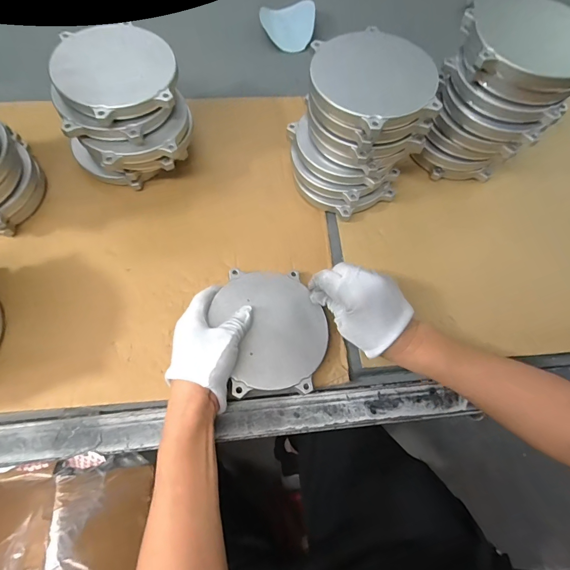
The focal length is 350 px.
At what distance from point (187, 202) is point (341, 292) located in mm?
246

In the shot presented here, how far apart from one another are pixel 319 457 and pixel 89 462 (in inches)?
12.11

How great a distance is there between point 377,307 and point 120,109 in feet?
1.10

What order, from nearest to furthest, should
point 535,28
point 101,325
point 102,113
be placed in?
1. point 102,113
2. point 101,325
3. point 535,28

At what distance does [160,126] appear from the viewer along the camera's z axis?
1.322 feet

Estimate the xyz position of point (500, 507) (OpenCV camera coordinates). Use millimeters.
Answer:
(632, 653, 1022)

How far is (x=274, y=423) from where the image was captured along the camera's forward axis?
0.36 meters

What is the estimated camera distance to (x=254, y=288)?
0.39 meters

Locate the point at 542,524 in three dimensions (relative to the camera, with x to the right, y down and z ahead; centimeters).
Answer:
(72.7, 67.8, 98.7)

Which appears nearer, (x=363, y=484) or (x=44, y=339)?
(x=44, y=339)

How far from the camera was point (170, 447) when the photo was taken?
28.2 cm

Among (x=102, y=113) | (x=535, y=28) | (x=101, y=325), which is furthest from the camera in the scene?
(x=535, y=28)

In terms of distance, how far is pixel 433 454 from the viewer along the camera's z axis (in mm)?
1117

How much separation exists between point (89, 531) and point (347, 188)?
0.53 m

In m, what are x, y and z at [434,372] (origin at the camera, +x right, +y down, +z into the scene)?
(0.147, 0.086, 0.342)

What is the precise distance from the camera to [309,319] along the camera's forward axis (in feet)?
1.28

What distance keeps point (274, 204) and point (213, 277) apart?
0.430 feet

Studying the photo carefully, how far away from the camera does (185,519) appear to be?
10.47 inches

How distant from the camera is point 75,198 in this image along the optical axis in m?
0.47

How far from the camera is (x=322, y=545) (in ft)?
1.45

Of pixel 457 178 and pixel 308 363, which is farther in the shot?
pixel 457 178

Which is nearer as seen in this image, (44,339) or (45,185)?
(44,339)

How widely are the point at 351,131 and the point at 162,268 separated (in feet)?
0.88
